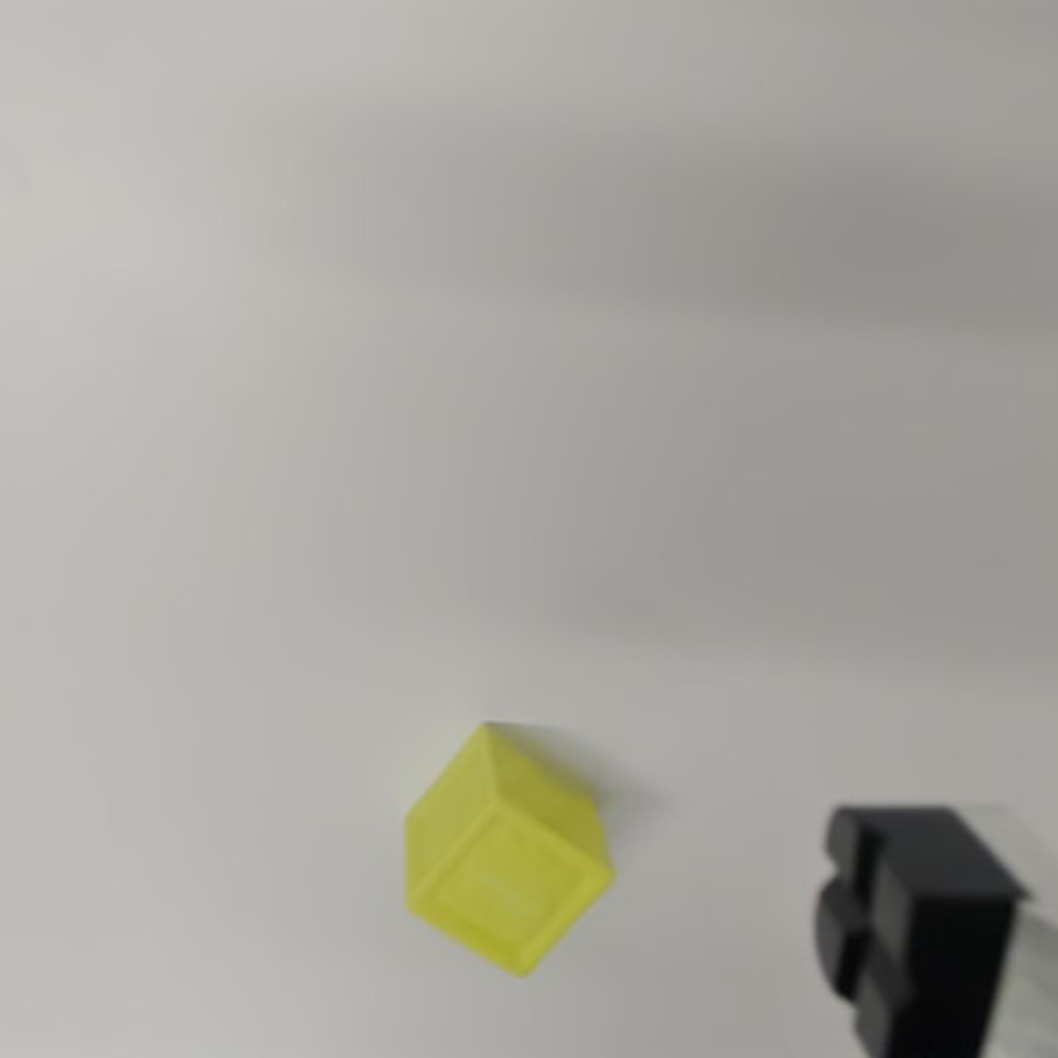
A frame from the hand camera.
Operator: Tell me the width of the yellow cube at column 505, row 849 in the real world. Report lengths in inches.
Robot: Approximately 2.8 inches.
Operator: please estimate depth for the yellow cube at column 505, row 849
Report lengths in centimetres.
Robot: Approximately 39.6 centimetres.
